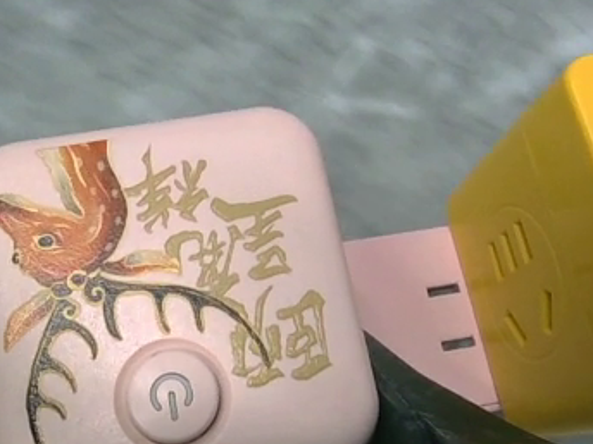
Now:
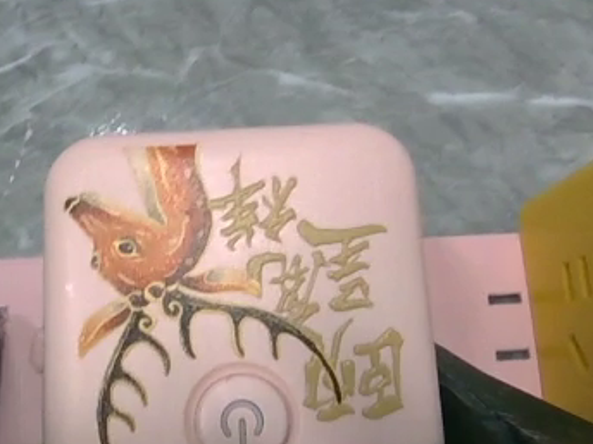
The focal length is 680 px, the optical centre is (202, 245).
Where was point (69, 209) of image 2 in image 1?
moved
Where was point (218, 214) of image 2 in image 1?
moved
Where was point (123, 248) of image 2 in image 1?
moved
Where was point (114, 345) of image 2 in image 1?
moved
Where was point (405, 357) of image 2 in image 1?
moved
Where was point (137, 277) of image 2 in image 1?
moved
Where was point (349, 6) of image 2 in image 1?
out of view
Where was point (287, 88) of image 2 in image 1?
out of view
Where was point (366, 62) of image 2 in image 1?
out of view
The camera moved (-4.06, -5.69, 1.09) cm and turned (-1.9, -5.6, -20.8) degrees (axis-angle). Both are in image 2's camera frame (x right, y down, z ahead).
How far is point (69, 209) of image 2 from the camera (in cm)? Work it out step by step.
Same point in image 1: it moved, so can't triangulate
Depth ≈ 10.1 cm
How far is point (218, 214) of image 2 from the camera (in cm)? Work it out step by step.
Same point in image 1: it moved, so can't triangulate
Depth ≈ 9.9 cm
